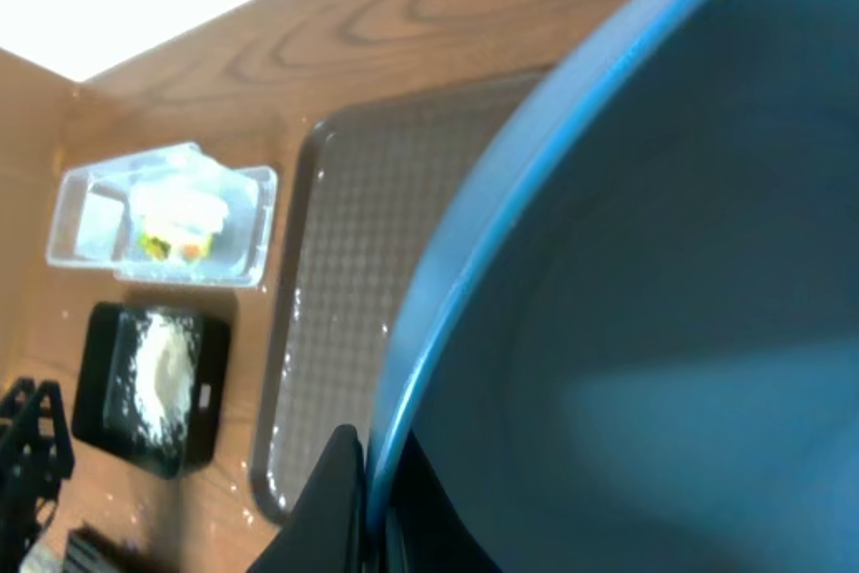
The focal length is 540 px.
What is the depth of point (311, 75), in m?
0.62
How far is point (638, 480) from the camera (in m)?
0.14
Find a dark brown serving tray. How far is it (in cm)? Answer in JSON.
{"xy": [389, 155], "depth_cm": 52.0}
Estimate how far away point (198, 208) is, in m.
0.67
